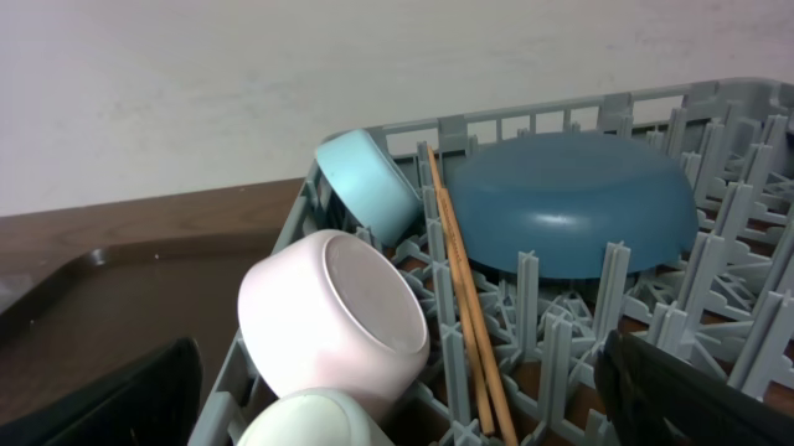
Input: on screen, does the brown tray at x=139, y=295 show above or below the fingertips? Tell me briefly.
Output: In the photo, the brown tray at x=139, y=295 is above the fingertips.
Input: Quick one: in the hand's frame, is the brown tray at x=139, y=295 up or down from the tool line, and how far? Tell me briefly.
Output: Go 6.9 inches down.
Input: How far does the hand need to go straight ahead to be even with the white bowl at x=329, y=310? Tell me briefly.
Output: Something like 3.5 inches.
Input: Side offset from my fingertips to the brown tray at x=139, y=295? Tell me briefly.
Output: Best guess: 10.6 inches left.
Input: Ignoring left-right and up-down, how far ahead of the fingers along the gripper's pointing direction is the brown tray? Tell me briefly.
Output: 10.9 inches or so.
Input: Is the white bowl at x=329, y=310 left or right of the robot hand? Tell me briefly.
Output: Easy: left.
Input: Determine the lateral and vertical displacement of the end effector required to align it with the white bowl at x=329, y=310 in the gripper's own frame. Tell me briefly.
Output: Move 1.3 inches left and 2.0 inches down.
